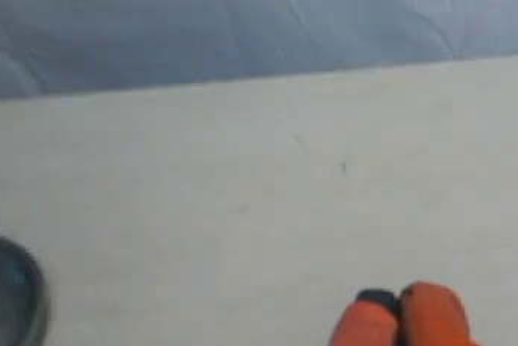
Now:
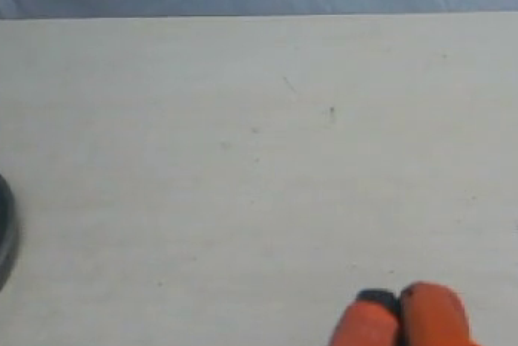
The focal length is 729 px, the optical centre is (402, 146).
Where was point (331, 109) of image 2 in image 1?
[342, 164]
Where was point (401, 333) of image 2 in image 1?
on the gripper
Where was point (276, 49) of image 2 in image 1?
[287, 109]
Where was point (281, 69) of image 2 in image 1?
[292, 128]
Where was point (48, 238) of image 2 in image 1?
[75, 310]
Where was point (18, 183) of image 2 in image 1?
[45, 257]
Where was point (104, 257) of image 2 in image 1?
[130, 325]
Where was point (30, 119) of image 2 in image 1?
[54, 194]
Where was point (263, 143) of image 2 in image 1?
[278, 202]
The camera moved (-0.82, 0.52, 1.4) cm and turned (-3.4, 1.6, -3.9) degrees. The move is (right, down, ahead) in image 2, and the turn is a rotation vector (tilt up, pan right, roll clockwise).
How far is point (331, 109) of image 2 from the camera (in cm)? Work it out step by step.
Same point in image 1: (342, 164)
Lens distortion: small
With the camera's turn undone = (342, 164) rotated by (3.4, -1.6, 3.9) degrees = (322, 116)
Parallax in x = 322 - 331 = -9 px, too small to triangulate
Depth ≈ 54.5 cm
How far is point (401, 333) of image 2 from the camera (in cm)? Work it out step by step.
Same point in image 1: it moves with the camera, so can't triangulate
Depth ≈ 9.8 cm
